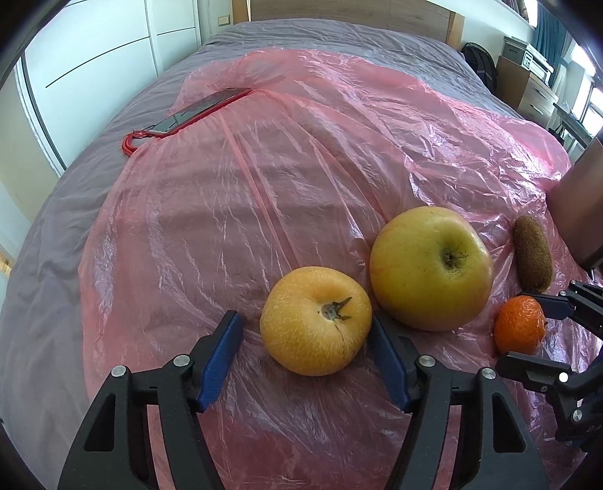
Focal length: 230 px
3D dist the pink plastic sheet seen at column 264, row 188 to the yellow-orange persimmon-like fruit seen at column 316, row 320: 0.10 m.
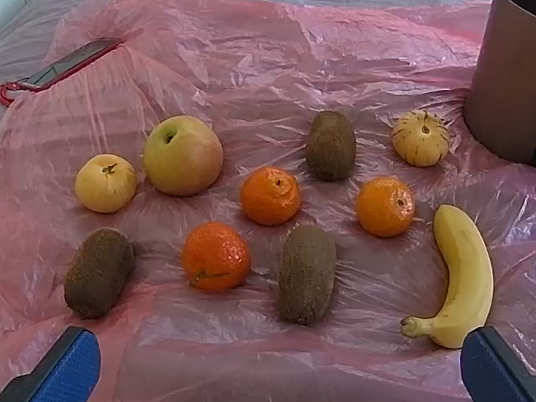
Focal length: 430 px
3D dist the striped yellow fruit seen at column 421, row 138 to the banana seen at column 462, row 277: 0.14 m.
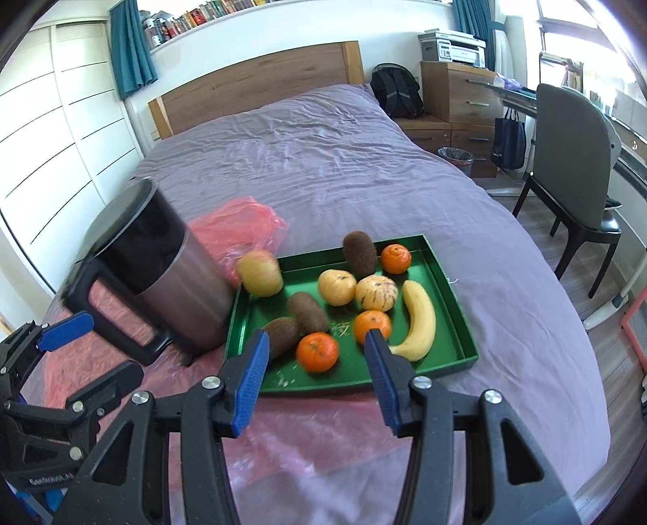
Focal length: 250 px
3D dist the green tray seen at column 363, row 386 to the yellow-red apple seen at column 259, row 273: 0.20 m.
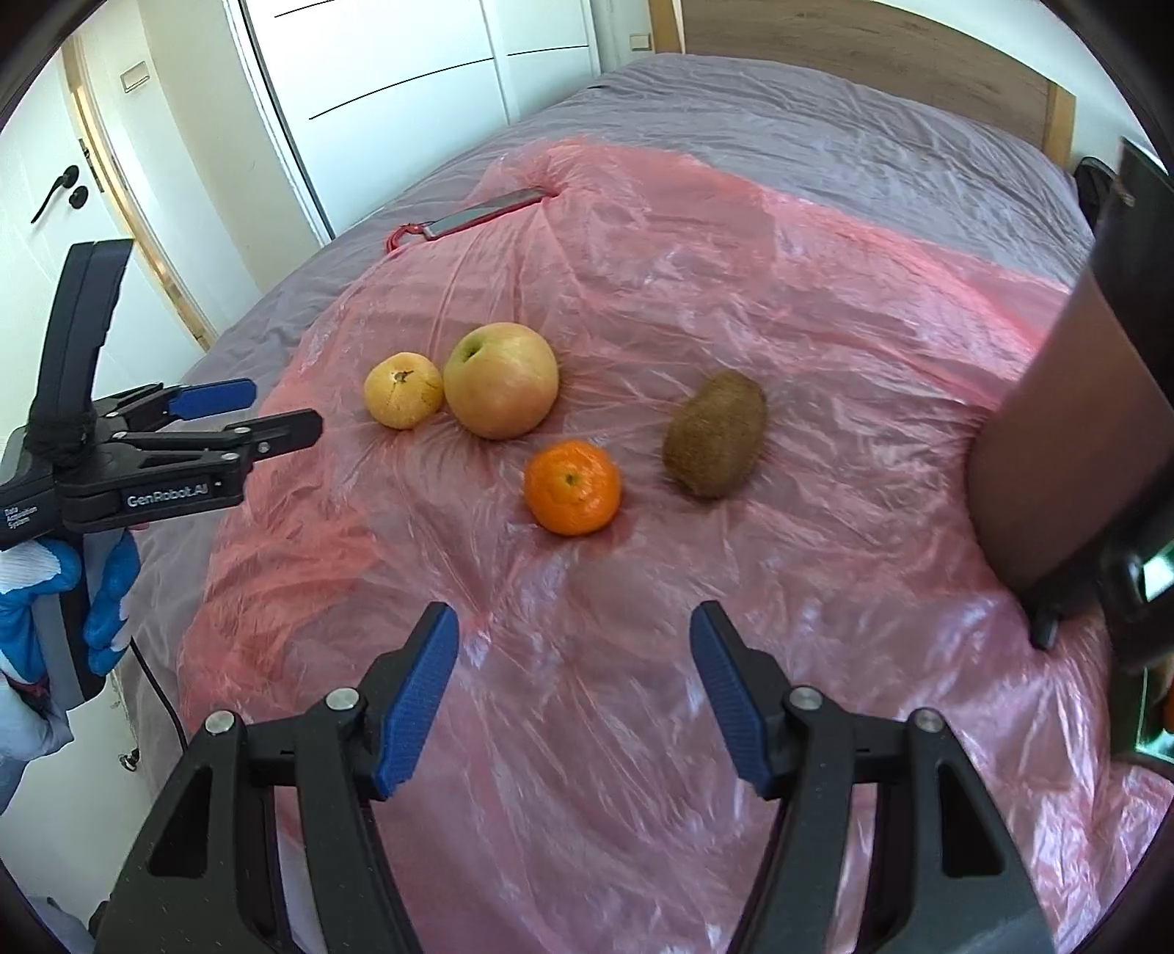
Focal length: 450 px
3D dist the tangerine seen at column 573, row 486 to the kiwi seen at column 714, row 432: 0.07 m.
